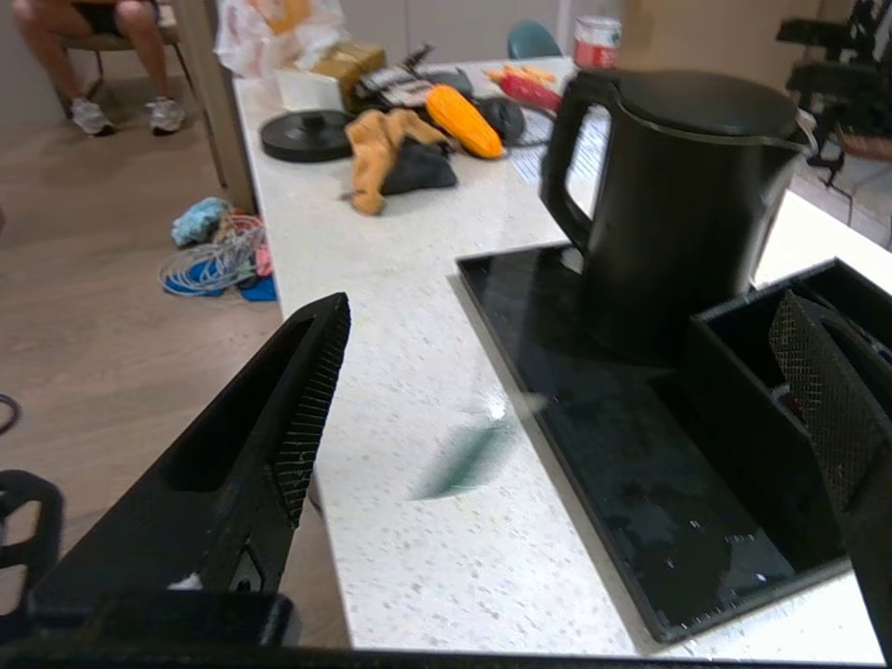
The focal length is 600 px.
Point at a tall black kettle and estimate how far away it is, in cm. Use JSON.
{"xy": [681, 203], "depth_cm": 42.0}
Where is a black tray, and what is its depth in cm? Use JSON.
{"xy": [616, 447], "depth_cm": 43.1}
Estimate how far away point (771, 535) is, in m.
0.370
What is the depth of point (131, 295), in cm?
207.2
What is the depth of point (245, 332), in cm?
190.9
